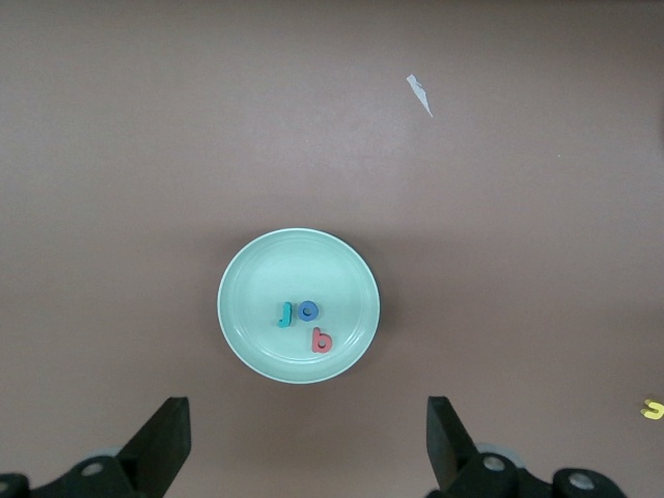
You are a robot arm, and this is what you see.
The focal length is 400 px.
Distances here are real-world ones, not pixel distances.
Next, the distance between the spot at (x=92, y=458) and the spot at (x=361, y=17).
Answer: 49.1cm
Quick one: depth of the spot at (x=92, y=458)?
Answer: 10.6cm
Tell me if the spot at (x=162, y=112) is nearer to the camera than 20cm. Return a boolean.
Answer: False
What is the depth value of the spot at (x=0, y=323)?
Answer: 52.7cm
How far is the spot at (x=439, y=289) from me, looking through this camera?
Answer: 51.1cm
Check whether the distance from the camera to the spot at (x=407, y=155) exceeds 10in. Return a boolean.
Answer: True
